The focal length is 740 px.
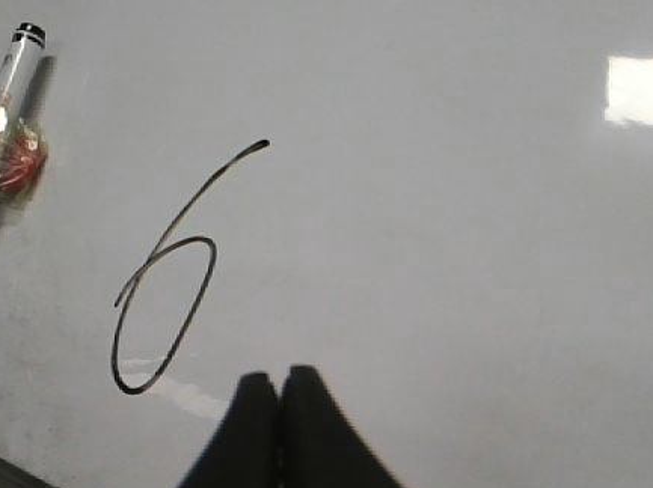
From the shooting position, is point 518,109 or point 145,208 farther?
point 145,208

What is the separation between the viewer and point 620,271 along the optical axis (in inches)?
9.15

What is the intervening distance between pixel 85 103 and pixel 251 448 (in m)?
0.314

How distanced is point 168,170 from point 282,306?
9.1 cm

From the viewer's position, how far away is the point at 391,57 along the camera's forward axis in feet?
0.959

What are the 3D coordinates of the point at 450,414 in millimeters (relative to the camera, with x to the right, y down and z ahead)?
(39, 55, 241)

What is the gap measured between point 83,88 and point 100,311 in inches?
4.86

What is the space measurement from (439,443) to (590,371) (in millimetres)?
51

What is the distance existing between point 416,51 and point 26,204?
0.675 feet

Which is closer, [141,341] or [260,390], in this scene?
[260,390]

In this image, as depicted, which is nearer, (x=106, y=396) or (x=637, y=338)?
(x=637, y=338)

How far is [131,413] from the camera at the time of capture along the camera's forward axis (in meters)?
0.294

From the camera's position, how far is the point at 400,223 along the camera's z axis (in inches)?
10.58

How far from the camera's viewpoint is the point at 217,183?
0.312 meters

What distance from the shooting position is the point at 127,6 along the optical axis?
0.377m

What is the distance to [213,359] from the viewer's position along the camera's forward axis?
0.285 metres

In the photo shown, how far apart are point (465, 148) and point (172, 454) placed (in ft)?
0.517

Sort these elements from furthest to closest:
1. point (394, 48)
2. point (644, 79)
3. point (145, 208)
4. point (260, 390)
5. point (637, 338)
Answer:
point (145, 208), point (394, 48), point (644, 79), point (637, 338), point (260, 390)

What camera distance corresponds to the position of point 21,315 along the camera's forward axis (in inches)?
13.27

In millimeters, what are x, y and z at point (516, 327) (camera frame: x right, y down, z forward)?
(60, 26, 240)

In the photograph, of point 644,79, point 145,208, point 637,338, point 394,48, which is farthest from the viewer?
point 145,208

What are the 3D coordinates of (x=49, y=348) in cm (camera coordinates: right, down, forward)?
(-12.3, 4.7, 32.3)

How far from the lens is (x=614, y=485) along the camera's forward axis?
0.709 ft
